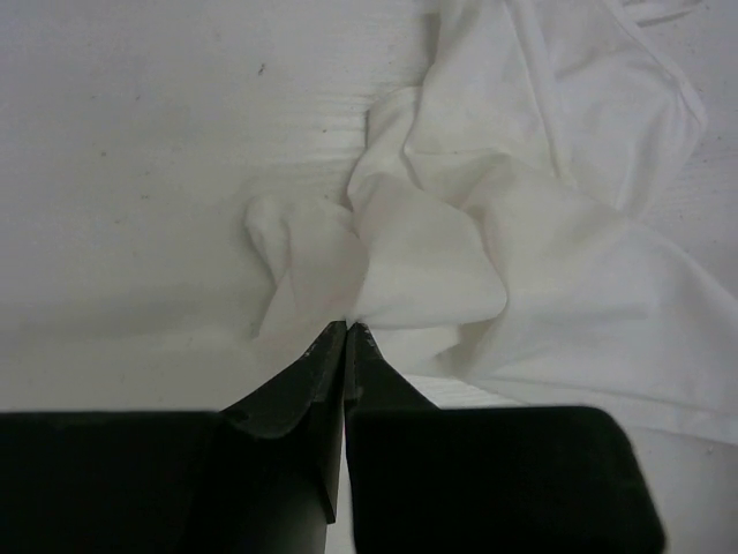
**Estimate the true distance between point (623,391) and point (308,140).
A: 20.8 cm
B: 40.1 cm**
A

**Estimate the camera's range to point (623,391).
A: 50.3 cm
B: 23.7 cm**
B

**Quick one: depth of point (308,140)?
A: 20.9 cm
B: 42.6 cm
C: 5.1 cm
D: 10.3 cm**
A

